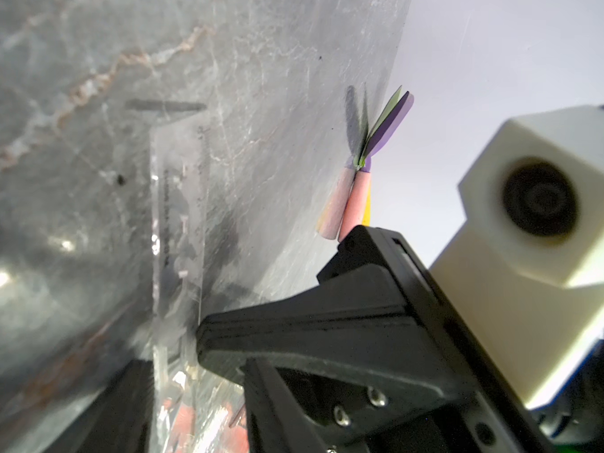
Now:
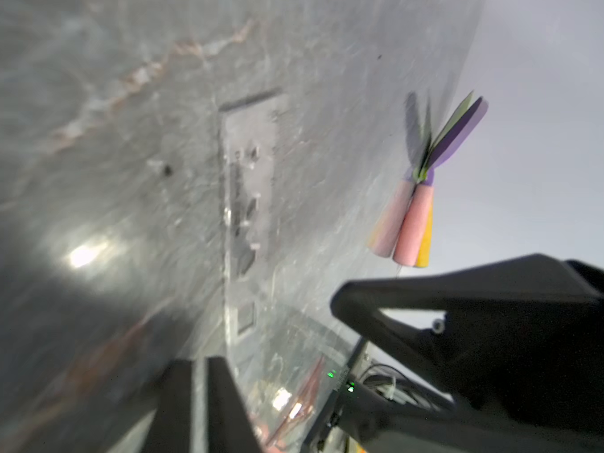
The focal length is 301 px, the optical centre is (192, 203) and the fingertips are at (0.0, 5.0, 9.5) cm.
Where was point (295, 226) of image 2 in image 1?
[248, 221]
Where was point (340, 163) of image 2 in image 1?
[288, 158]
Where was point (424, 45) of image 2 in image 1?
[359, 45]
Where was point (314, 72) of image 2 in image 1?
[260, 75]
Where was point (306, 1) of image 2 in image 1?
[250, 8]
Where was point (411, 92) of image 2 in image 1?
[350, 87]
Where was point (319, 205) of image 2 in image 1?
[270, 199]
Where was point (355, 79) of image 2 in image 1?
[299, 79]
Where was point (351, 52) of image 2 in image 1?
[293, 55]
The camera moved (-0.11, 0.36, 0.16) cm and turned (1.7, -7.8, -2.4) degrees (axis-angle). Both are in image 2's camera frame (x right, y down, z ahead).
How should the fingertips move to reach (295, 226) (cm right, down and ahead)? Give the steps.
Same point in image 1: (248, 221)
Lens distortion: small
Corrected for the turn = (248, 221) rotated by (-1.7, 7.8, 2.4) degrees = (291, 234)
Disparity in y = 234 - 226 = 8 px, too small to triangulate
Depth ≈ 13.1 cm
Right of the camera = (x - centre x) × depth / focal length = (295 - 192) × 13.1 / 301 = 4.5 cm
Down from the camera = (y - centre y) × depth / focal length = (226 - 203) × 13.1 / 301 = 1.0 cm
From the fingertips = (right, down, depth) - fingertips = (4.5, 1.0, 13.1) - (0.0, 5.0, 9.5) = (4.5, -4.0, 3.6) cm
Between the fingers? no
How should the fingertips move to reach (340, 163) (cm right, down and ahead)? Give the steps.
Same point in image 1: (288, 158)
Lens distortion: small
Corrected for the turn = (288, 158) rotated by (-1.7, 7.8, 2.4) degrees = (337, 170)
Disparity in y = 170 - 163 = 7 px, too small to triangulate
Depth ≈ 15.0 cm
Right of the camera = (x - centre x) × depth / focal length = (340 - 192) × 15.0 / 301 = 7.4 cm
Down from the camera = (y - centre y) × depth / focal length = (163 - 203) × 15.0 / 301 = -2.0 cm
From the fingertips = (right, down, depth) - fingertips = (7.4, -2.0, 15.0) - (0.0, 5.0, 9.5) = (7.4, -7.0, 5.5) cm
Between the fingers? no
